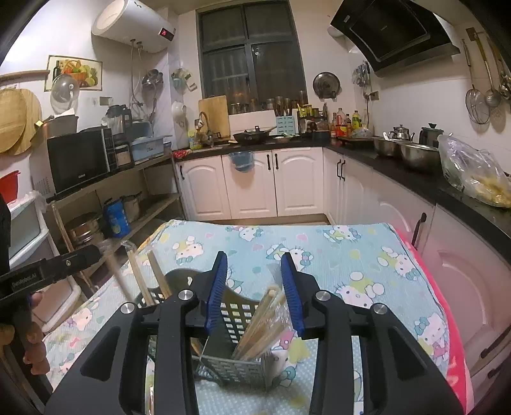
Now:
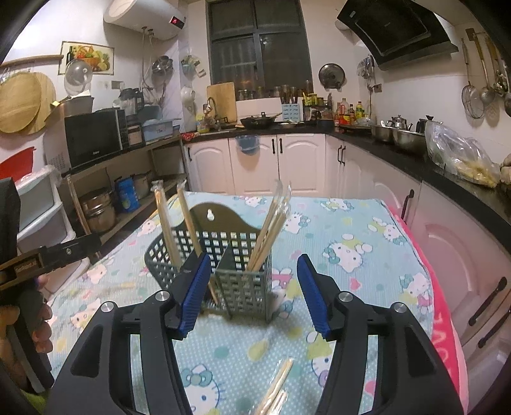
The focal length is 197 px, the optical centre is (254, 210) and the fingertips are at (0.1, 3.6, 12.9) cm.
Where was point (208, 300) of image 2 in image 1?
[199, 366]
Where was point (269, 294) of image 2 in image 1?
[267, 356]
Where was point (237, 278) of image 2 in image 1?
[229, 364]
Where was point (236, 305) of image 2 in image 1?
[230, 377]
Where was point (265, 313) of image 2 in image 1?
[264, 381]
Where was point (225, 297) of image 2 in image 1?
[216, 372]
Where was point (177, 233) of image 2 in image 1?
[156, 295]
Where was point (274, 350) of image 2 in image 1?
out of view
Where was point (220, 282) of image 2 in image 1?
[209, 363]
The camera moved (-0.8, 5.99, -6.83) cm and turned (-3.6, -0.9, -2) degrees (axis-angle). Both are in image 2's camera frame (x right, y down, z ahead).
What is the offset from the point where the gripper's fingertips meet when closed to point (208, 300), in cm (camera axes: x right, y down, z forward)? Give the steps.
In image 1: (199, 366)
Lens distortion: too large to triangulate
Estimated depth ≈ 27.7 cm
Right of the camera ≈ -7.1 cm
Down from the camera ≈ 14.0 cm
From the fingertips = (right, down, depth) - fingertips = (-7.1, 14.0, 27.7) - (0.1, 3.6, 12.9) = (-7.2, 10.4, 14.8) cm
Between the fingers? no
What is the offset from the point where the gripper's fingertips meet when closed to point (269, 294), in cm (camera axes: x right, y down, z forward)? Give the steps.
In image 1: (267, 356)
Lens distortion: too large to triangulate
Estimated depth ≈ 27.0 cm
Right of the camera ≈ 2.2 cm
Down from the camera ≈ 12.4 cm
From the fingertips = (right, down, depth) - fingertips = (2.2, 12.4, 27.0) - (0.1, 3.6, 12.9) = (2.1, 8.8, 14.1) cm
Between the fingers? no
